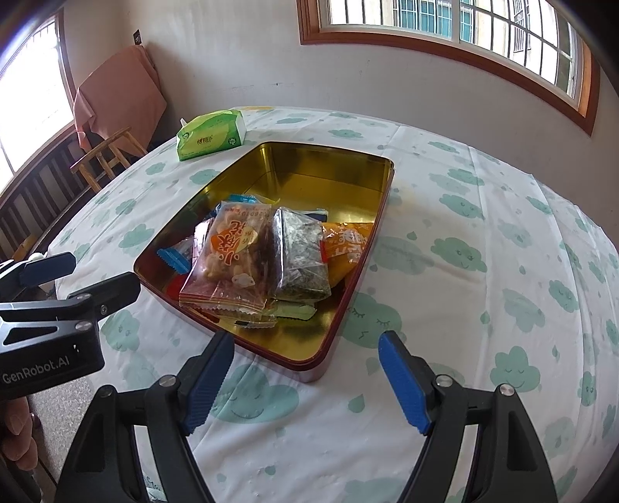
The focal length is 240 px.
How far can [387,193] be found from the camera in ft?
0.644

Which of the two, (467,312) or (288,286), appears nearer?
(288,286)

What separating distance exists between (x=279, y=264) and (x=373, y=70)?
46.66 inches

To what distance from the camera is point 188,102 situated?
146.8 cm

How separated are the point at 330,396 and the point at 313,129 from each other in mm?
460

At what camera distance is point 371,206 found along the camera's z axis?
0.266 m

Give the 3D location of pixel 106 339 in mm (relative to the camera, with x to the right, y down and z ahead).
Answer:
(-208, 75, 178)

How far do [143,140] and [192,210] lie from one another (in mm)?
2148

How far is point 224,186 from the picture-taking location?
0.252 metres

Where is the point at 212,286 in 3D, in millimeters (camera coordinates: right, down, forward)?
(-58, 12, 143)

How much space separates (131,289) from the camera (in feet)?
0.362

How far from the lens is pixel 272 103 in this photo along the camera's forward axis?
3.938ft

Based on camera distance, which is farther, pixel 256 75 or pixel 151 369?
pixel 256 75

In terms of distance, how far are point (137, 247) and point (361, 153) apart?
0.998 feet

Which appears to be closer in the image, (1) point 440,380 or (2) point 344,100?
(1) point 440,380

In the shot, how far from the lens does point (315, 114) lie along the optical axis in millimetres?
495

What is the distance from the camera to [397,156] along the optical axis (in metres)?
0.340

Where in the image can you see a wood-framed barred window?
(444, 23)
